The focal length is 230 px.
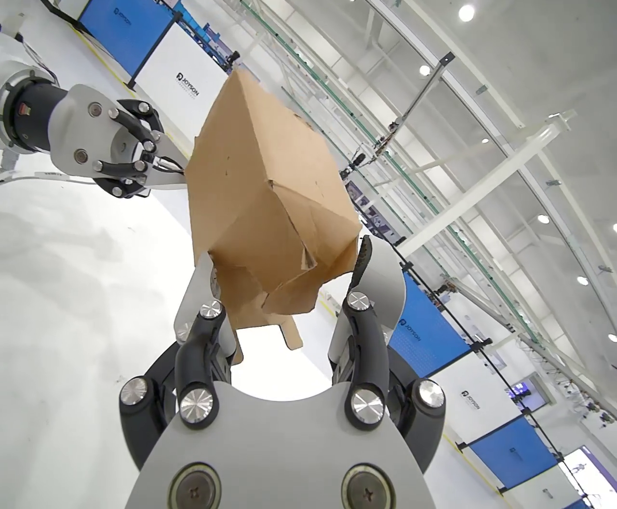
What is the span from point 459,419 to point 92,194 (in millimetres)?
4112

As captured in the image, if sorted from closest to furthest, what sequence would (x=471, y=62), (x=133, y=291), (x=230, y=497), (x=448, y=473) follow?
(x=230, y=497), (x=133, y=291), (x=448, y=473), (x=471, y=62)

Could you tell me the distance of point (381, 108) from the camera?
14.329 ft

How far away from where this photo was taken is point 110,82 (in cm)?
239.0

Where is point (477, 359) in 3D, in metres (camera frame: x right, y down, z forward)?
(2.249, 1.352, 2.673)

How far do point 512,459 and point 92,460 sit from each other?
15.363 ft

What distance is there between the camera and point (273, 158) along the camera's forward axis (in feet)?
0.327

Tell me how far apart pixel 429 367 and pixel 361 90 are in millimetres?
4763

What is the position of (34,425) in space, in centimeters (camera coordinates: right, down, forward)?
(-21.0, 14.7, 17.7)

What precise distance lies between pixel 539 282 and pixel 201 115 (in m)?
6.393

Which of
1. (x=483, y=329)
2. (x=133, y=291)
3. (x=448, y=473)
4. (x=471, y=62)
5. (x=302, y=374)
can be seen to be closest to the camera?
(x=133, y=291)

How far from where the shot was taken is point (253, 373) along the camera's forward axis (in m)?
0.399

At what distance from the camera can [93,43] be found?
262.4cm

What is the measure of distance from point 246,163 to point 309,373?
52.4 centimetres

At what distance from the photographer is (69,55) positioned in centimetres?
205.8

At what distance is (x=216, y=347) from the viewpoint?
0.082 m

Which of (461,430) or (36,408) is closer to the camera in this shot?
(36,408)

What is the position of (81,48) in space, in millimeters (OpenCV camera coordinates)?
(-2281, -2182, 2387)

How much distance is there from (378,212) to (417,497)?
4.985 metres

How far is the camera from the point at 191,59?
2.522 metres

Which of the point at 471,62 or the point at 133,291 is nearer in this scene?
the point at 133,291

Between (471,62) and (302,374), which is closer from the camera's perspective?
(302,374)

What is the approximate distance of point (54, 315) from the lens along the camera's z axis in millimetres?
247
